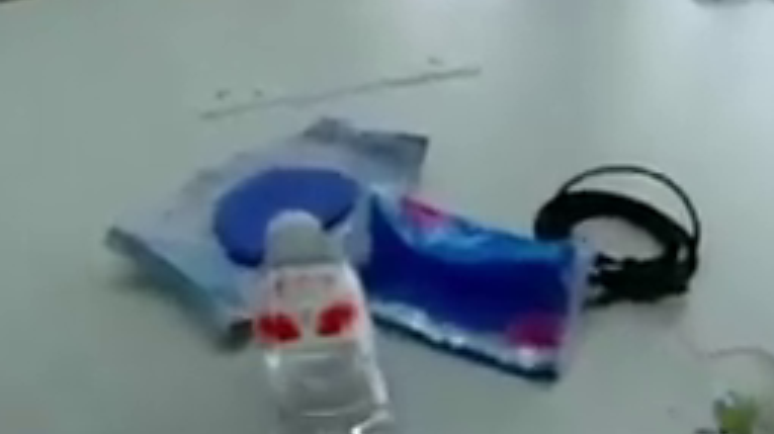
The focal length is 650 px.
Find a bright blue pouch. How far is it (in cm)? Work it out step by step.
Pixel: (484, 292)
Endpoints: (365, 256), (576, 316)
Size in pixels = sqrt((576 - 365)^2 + (316 - 256)^2) = 219 px
Actual size ≈ 12.1 cm
Distance from the camera = focal length * actual size / size in pixels = 650 * 12.1 / 219 = 35.9 cm
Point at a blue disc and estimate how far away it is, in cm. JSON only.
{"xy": [323, 189], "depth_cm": 43.2}
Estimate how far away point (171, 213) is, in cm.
39.8
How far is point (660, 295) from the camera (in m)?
0.371
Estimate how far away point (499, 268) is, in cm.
34.4
